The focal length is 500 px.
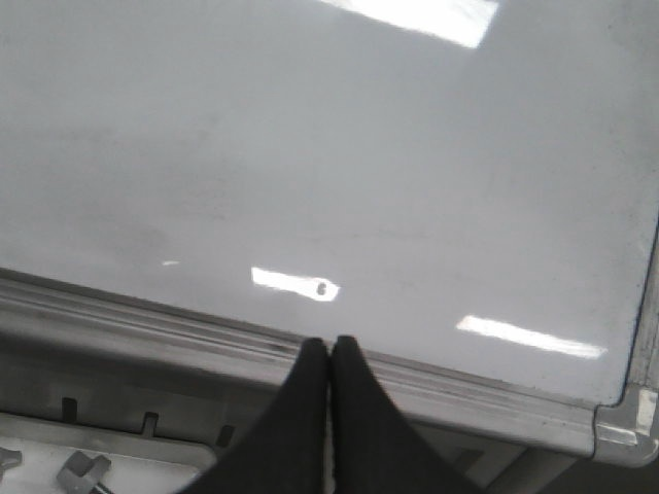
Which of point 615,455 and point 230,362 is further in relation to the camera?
point 615,455

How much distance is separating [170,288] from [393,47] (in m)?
0.115

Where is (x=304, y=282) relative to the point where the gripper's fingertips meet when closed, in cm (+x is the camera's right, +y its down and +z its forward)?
(-1.1, -1.6, 6.1)

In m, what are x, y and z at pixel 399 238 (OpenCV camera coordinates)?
(0.024, 0.001, 0.185)

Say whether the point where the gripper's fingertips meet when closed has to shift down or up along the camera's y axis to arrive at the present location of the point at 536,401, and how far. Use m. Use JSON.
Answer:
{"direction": "down", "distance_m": 0.032}

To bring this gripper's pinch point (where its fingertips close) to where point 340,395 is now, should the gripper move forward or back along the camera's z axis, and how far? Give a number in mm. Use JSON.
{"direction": "back", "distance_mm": 31}

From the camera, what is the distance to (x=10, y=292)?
15.6cm

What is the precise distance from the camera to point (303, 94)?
177 mm

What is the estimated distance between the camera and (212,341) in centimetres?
16.9

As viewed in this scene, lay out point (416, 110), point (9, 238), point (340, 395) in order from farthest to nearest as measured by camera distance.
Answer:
point (416, 110) > point (9, 238) > point (340, 395)

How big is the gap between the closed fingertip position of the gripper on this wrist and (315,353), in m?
0.017

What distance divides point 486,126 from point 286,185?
79 mm

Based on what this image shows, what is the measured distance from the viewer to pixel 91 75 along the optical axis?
0.533 ft

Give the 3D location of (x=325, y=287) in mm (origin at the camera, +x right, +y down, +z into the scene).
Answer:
(-3, 18, 180)

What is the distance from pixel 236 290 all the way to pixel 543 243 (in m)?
0.118

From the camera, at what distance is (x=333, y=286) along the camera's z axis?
18.0 centimetres

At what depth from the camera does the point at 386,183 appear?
0.184 meters

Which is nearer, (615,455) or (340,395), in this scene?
(340,395)

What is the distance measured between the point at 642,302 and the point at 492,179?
82mm

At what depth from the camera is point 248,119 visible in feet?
0.568

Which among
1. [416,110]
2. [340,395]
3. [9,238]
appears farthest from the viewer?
[416,110]

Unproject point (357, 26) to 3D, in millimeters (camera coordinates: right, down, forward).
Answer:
(9, -75, 180)

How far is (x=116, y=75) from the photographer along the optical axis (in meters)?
0.164

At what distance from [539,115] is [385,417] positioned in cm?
15.4

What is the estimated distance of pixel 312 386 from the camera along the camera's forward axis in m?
0.089

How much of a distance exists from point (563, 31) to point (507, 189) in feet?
0.214

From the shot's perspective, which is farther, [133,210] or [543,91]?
[543,91]
